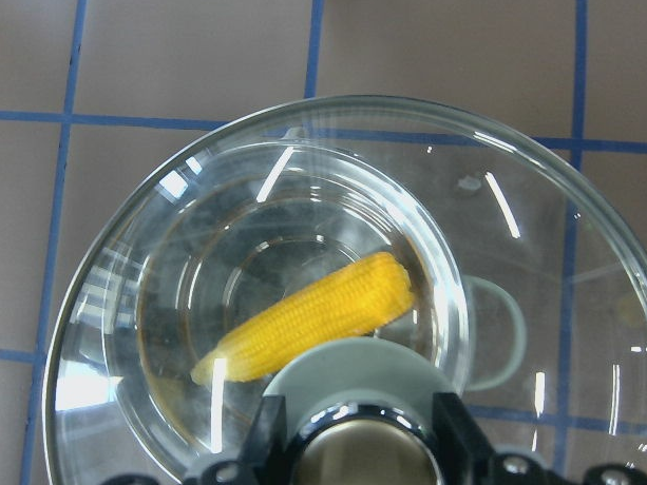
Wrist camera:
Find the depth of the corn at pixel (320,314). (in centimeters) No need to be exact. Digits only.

31

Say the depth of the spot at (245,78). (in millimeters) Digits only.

468

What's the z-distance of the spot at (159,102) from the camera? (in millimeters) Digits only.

478

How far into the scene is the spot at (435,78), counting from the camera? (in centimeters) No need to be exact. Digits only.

45

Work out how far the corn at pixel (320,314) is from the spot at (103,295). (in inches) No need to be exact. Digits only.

5

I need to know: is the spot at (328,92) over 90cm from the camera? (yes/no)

no

